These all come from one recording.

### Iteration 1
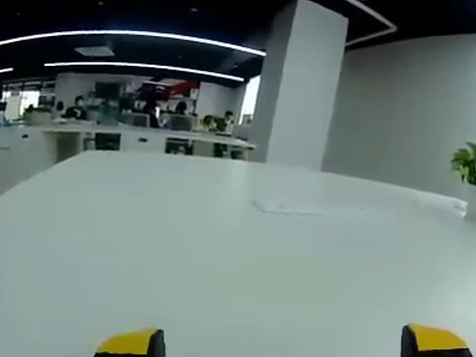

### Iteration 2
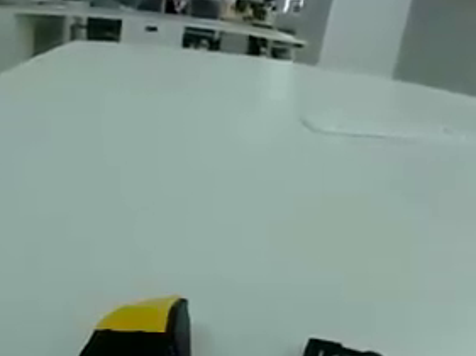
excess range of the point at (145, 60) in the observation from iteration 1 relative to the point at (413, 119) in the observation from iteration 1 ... 274 cm
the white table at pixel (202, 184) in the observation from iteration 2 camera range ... 24 cm

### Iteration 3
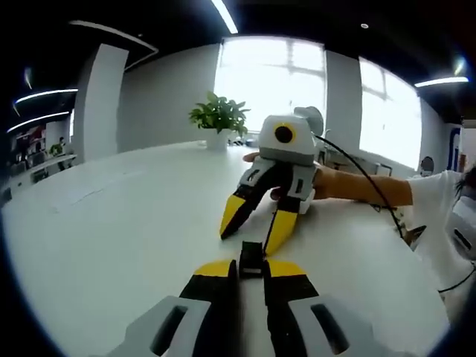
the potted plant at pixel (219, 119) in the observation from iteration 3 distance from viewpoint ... 82 cm
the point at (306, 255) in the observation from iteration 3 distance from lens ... 14 cm
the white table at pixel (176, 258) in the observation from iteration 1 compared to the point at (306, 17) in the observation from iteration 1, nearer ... the white table at pixel (176, 258) in the observation from iteration 1
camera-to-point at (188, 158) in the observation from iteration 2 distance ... 28 cm
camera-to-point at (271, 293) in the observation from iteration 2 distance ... 16 cm
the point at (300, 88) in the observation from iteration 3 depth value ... 193 cm
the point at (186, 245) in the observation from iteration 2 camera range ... 18 cm
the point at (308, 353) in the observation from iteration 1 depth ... 12 cm
